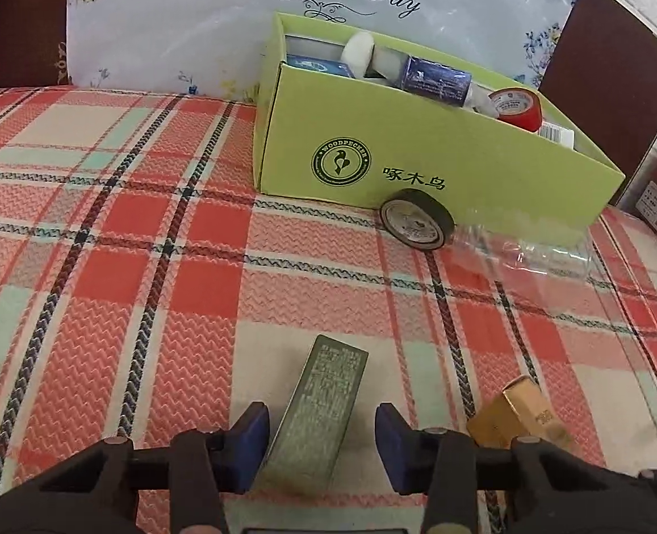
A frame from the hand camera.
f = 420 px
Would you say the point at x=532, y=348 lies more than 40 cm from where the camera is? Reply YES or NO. NO
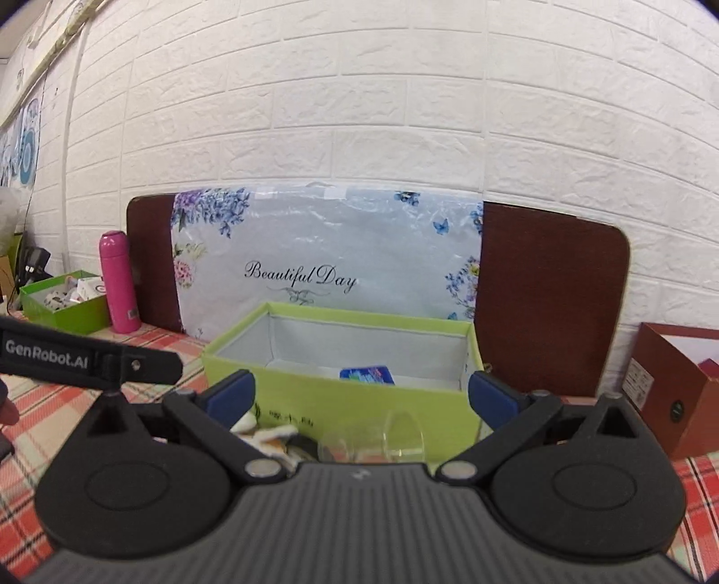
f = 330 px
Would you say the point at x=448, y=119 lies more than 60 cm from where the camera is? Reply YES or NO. NO
